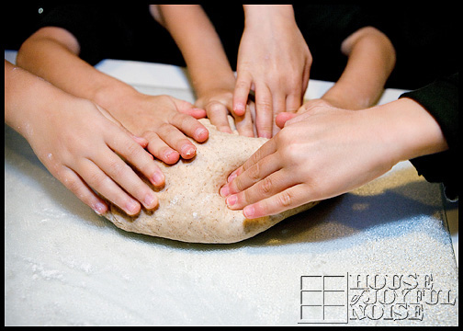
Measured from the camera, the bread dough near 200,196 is 65.7 cm away.
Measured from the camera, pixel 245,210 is 63.4 cm away.
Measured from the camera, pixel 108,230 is 69.2 cm away.
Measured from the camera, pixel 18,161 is 77.6 cm away.
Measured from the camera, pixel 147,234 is 68.2 cm away.
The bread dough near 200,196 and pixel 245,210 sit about 5.8 cm from each other.
